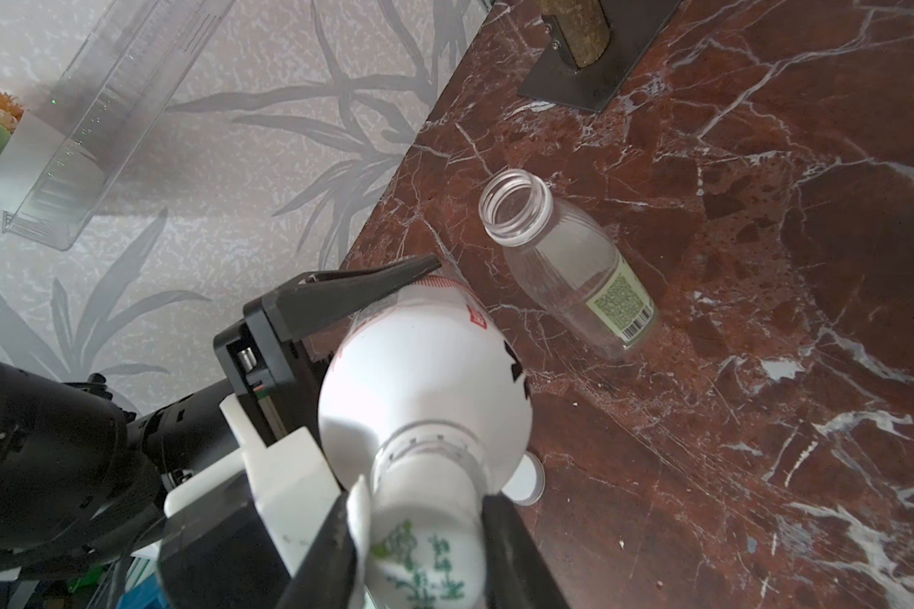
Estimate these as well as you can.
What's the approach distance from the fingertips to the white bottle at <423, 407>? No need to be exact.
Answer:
3 cm.
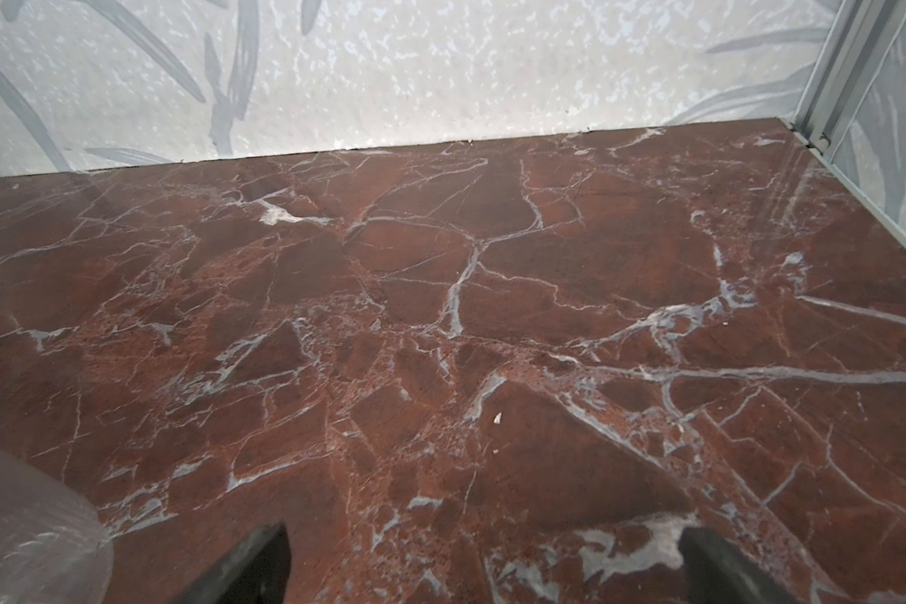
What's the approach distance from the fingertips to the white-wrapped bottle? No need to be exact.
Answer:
5 cm.
